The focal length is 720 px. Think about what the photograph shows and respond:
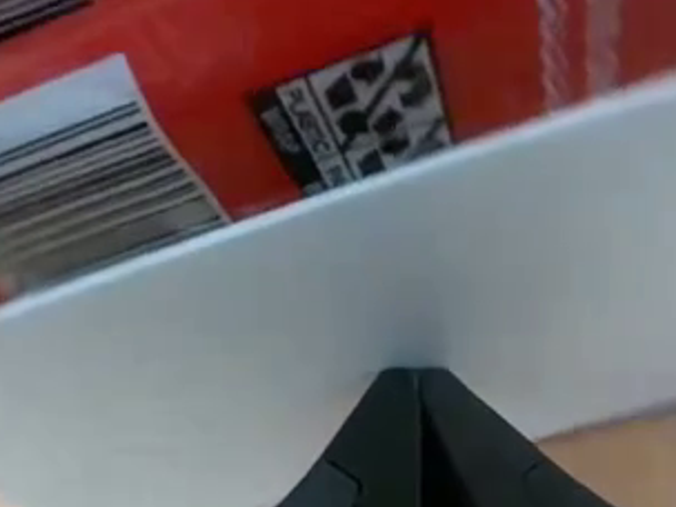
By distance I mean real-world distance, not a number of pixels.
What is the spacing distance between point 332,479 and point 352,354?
31 mm

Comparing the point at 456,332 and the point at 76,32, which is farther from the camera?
the point at 456,332

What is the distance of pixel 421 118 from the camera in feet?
0.250

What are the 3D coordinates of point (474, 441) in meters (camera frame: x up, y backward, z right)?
(-0.021, -0.078, 0.015)

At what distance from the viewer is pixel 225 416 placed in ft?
0.346

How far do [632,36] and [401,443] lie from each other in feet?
0.164

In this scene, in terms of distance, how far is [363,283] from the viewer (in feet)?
0.283

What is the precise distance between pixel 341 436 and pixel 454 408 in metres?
0.016

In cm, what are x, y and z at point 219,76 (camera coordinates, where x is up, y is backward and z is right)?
(1.7, -7.1, -1.2)

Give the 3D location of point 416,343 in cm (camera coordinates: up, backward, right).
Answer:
(-1.3, -10.1, 1.1)

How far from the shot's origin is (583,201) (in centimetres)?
8.4

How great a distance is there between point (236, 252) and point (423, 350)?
3.6 centimetres

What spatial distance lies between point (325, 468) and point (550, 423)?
7.5cm

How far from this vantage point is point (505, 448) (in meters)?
0.077

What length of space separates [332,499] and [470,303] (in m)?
0.038

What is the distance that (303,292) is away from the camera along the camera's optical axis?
0.280ft

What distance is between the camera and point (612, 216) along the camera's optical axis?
0.087 meters

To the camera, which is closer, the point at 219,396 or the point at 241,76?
the point at 241,76

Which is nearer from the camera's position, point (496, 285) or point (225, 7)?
point (225, 7)

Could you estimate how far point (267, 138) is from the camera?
7.5 centimetres

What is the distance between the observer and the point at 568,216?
8.5 centimetres
